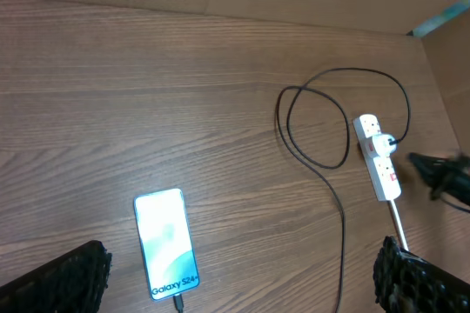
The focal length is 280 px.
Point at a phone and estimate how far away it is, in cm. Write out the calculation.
Location: (163, 226)
Endpoints: (156, 192), (176, 294)
Size in the image = sqrt((176 - 156)^2 + (294 - 192)^2) = 104 px
Actual size: about 16.0 cm
Depth = focal length * actual size / size in the image = 280 * 16.0 / 104 = 43.1 cm
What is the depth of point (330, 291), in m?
0.55
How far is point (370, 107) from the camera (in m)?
0.73
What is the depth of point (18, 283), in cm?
6.4
